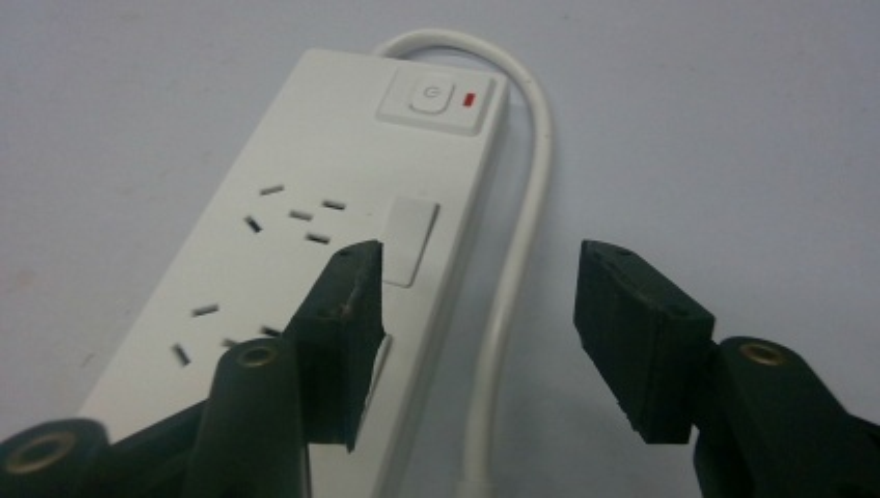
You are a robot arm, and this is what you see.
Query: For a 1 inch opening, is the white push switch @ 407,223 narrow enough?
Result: yes
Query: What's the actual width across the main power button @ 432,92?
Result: 0.5 inches
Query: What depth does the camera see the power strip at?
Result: 6.0 inches
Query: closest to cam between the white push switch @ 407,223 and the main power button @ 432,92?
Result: the white push switch
